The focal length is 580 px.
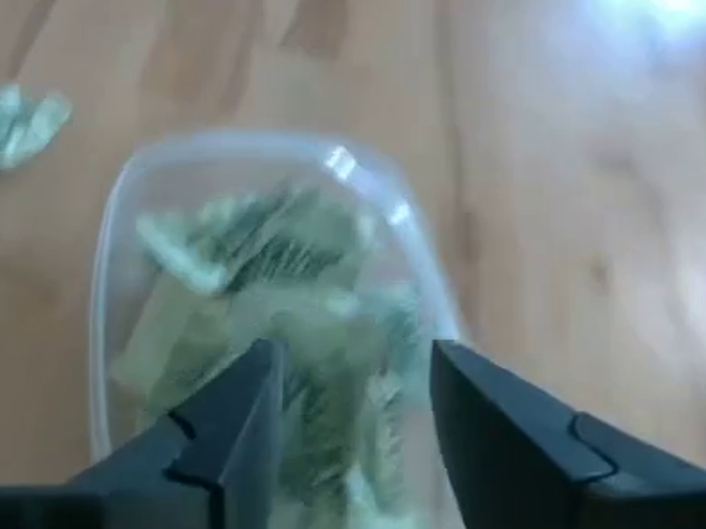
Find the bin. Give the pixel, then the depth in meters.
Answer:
(267, 311), 0.148 meters

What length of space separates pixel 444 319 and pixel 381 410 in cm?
8.1

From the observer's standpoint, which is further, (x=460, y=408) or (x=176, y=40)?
(x=176, y=40)

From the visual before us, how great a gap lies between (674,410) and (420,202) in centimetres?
13.4

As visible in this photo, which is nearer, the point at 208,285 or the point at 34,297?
the point at 208,285

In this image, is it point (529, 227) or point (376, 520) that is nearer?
point (376, 520)

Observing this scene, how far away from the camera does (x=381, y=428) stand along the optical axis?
5.96 inches

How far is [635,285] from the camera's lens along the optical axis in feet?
0.899

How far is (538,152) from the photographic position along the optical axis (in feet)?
0.977

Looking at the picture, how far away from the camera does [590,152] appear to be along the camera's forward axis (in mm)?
312

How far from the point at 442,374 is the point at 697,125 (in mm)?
336

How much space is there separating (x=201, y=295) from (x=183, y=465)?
88mm

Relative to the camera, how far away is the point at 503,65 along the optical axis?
1.068 feet

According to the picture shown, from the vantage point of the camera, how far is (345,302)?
0.156 meters

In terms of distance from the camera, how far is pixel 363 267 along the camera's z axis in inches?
6.75

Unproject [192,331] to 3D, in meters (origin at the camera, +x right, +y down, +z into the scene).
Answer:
(-0.041, 0.017, 0.145)

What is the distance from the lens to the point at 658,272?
284mm

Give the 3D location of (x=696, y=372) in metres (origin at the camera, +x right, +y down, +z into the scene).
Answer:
(0.148, 0.047, 0.259)
